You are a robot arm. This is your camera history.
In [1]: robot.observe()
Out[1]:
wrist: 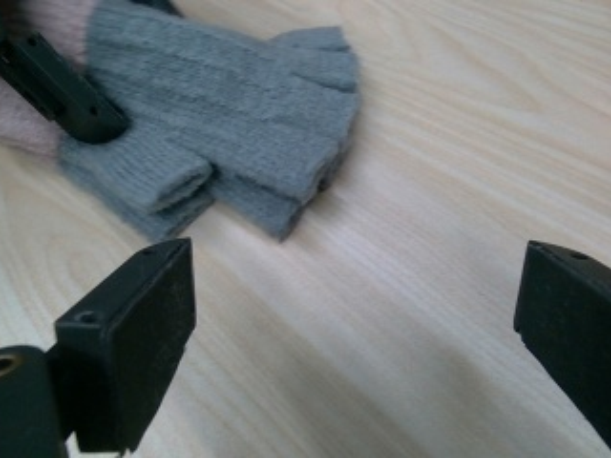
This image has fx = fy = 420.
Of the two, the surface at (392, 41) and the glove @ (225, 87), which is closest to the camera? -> The glove @ (225, 87)
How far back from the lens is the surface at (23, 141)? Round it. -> Approximately 17 cm
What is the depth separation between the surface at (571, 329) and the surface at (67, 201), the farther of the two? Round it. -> Approximately 9 cm
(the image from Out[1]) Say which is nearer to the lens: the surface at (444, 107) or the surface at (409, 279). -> The surface at (409, 279)
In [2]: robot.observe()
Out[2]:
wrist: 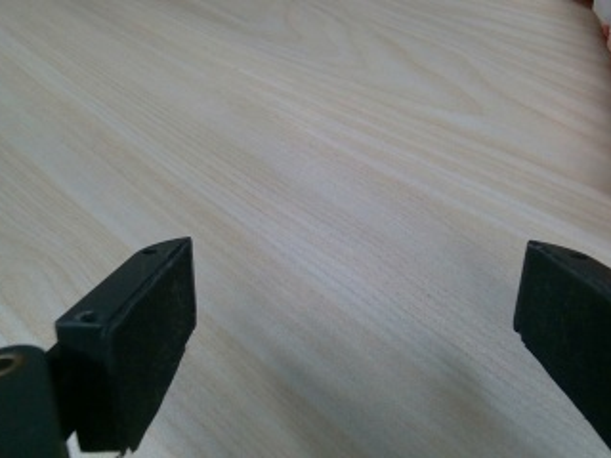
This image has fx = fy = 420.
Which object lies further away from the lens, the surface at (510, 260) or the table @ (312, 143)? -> The table @ (312, 143)
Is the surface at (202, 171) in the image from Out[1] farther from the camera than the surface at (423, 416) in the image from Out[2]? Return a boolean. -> True
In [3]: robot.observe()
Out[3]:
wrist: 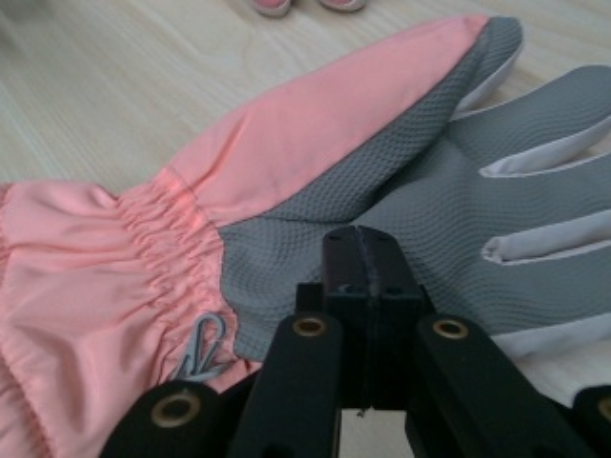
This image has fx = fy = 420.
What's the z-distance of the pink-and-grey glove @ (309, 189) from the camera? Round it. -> Approximately 13 cm
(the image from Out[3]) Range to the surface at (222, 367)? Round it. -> Approximately 12 cm
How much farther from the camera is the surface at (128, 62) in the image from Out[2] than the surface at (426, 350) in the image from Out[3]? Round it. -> 14 cm
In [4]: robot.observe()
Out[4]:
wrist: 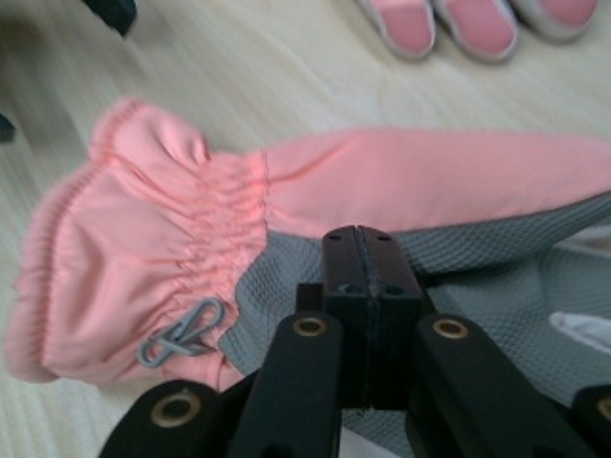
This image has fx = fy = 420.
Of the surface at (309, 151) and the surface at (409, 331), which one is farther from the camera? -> The surface at (309, 151)
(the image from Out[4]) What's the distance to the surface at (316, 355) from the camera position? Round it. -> Approximately 6 cm
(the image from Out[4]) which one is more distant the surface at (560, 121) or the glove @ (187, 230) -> The surface at (560, 121)
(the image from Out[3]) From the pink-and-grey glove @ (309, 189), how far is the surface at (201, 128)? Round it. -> Approximately 8 cm
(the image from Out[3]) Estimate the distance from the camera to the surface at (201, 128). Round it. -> Approximately 18 cm
